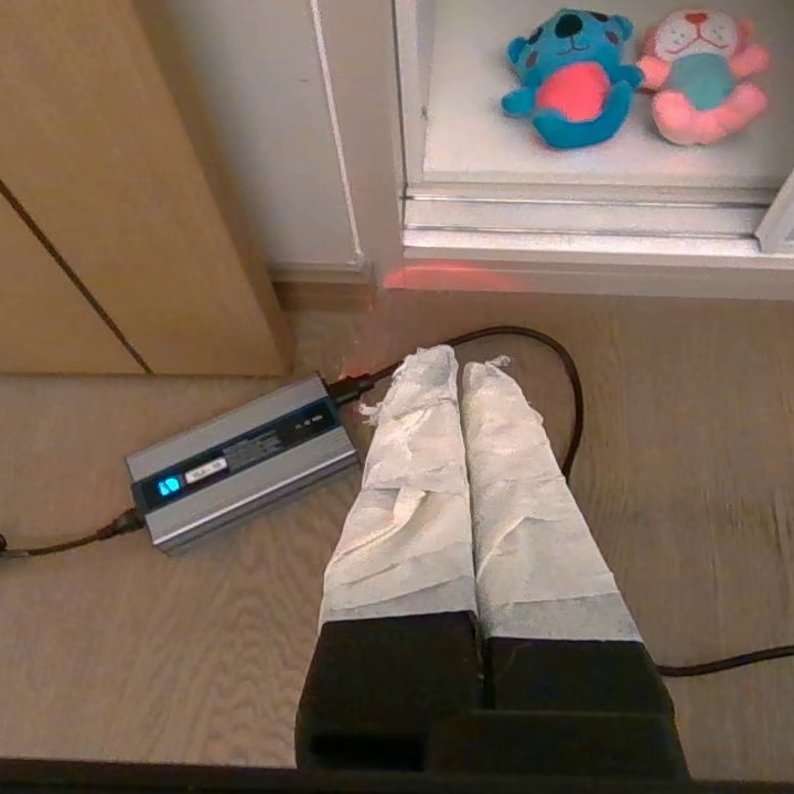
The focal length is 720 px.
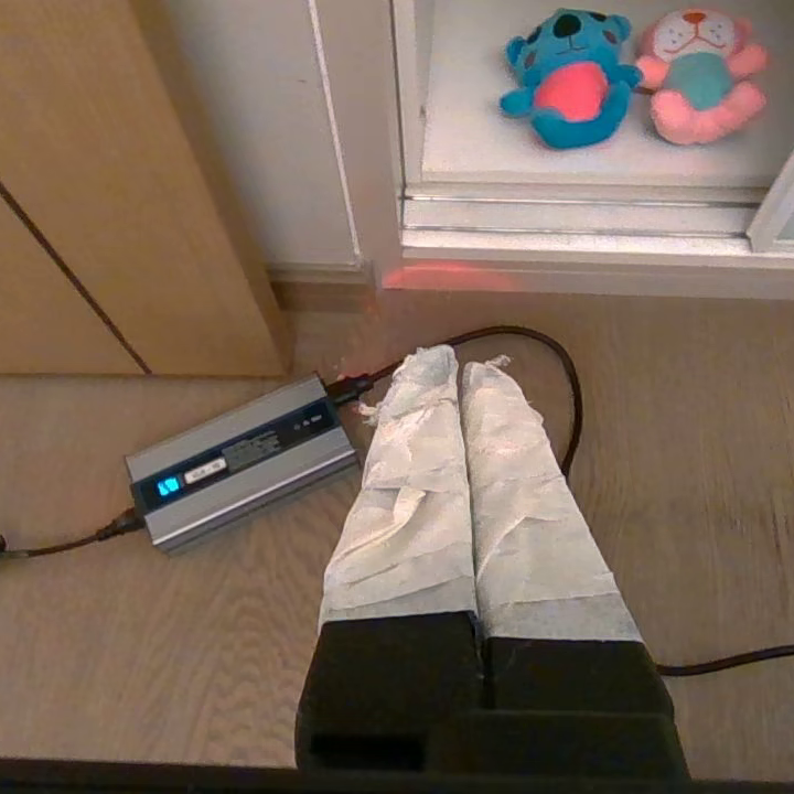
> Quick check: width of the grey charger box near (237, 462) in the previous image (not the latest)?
Somewhere near 10.9 centimeters.
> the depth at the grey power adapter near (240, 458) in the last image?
It's 75.1 centimeters away.
